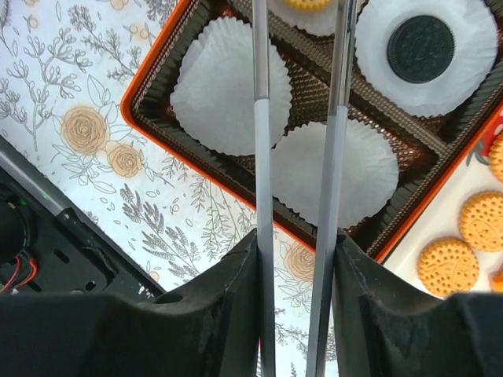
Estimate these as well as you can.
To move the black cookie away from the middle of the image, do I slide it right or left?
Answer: right
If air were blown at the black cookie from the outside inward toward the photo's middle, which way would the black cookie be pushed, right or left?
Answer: left
